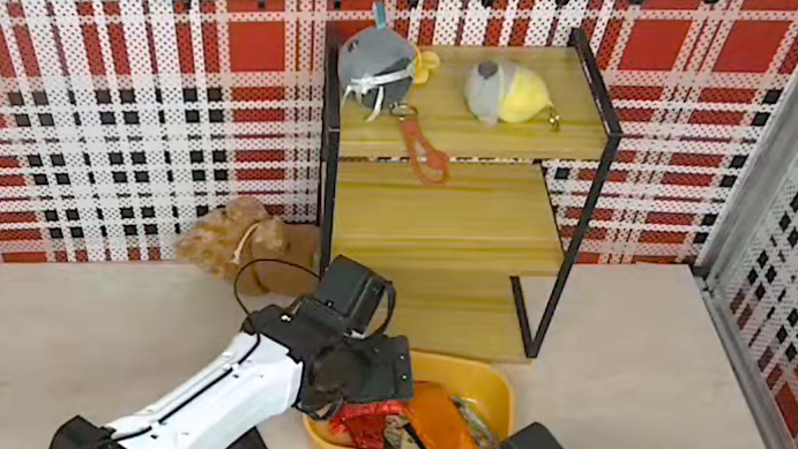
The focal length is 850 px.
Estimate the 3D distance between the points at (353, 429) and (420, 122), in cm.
36.1
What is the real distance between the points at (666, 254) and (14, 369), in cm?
95.7
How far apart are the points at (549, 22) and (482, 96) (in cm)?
20.9
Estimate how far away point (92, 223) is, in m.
1.247
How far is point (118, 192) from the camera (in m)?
1.208
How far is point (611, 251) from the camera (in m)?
1.269
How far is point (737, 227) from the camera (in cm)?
118.2
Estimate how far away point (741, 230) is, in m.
1.187
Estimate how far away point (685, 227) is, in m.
1.234
